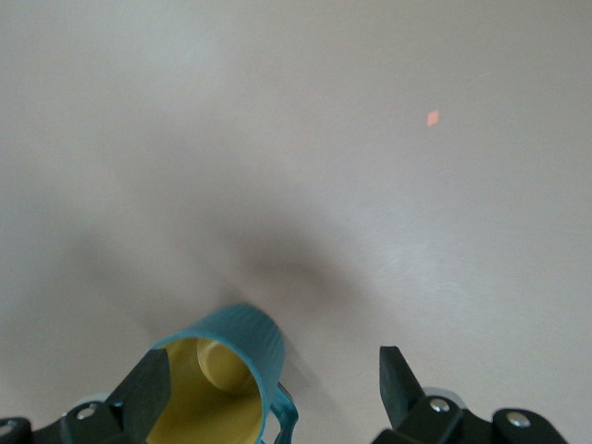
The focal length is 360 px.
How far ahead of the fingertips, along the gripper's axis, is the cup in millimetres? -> 114
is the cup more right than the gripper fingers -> No
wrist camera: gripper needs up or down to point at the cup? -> down
